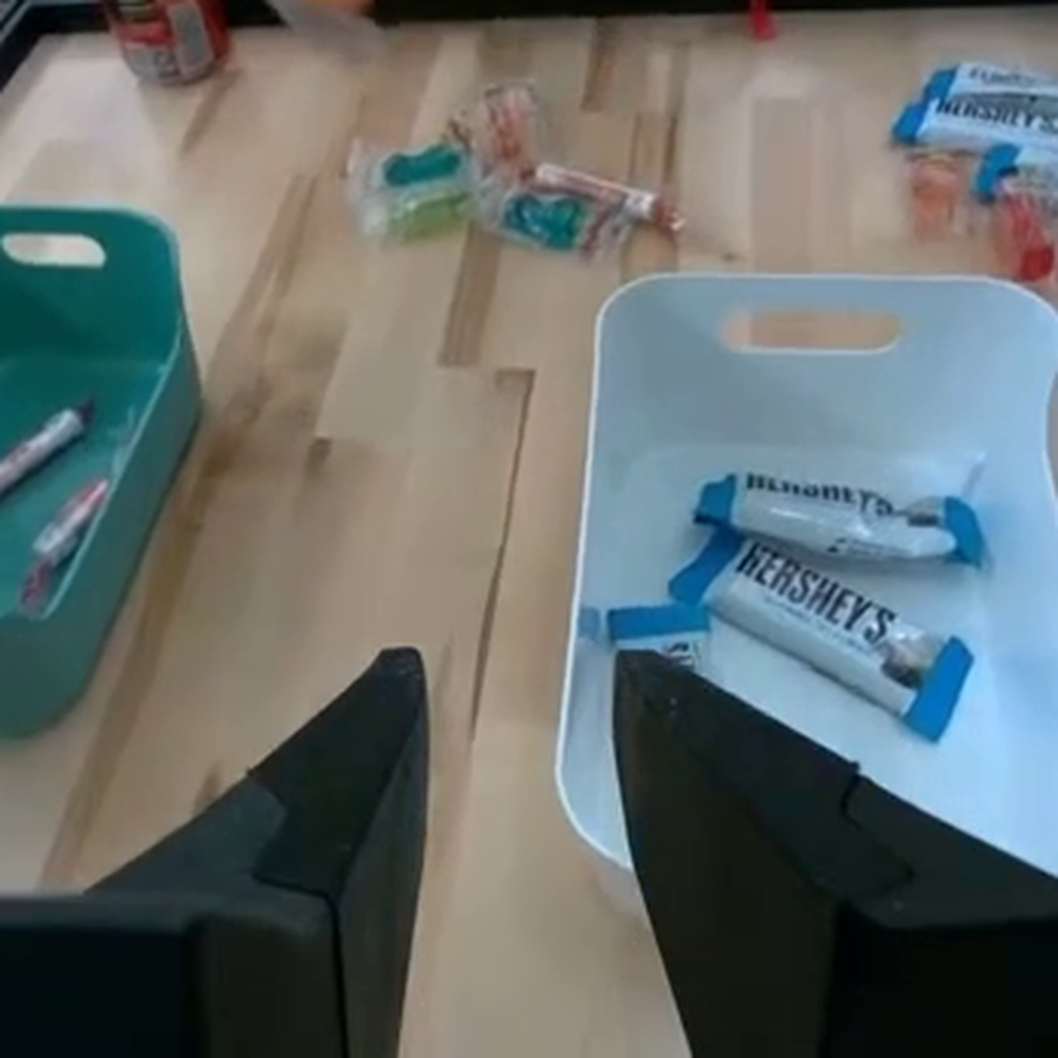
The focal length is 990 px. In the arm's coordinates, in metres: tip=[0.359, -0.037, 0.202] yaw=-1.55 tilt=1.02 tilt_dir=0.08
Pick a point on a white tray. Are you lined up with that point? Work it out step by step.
White tray: at (916, 416)
Going straight down, the gripper lands at: (547, 1049)
Gap right in the picture ≈ 0.143 m
Gap up in the picture ≈ 0.189 m
Picture right, in the arm's axes = (cos(yaw), sin(yaw)) = (cos(-1.55), sin(-1.55)) = (0.021, -1.000)
Picture up, in the arm's axes = (-sin(yaw), cos(yaw)) = (1.000, 0.021)
Move = gap right × picture right + gap up × picture up = 0.143 × (0.021, -1.000) + 0.189 × (1.000, 0.021) = (0.192, -0.139) m
Goal = tip + move = (0.359, -0.037) + (0.192, -0.139) = (0.551, -0.176) m
Length of the move = √(0.192² + (-0.139)²) = 0.237 m
Lined up (within 0.02 m)? 0.237 ≥ 0.02, so no
